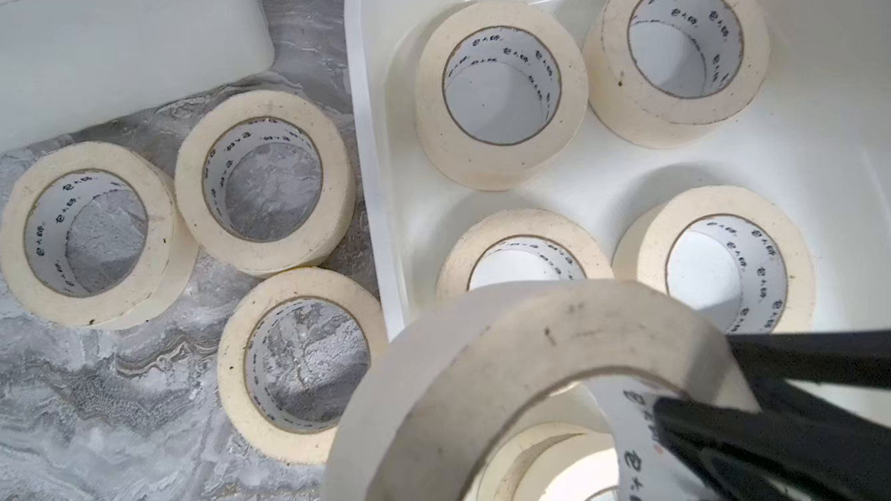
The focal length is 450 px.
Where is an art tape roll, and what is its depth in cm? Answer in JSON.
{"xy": [677, 37], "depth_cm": 33.9}
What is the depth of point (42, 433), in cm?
30.8
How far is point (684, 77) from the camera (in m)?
0.335
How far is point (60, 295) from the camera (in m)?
0.284
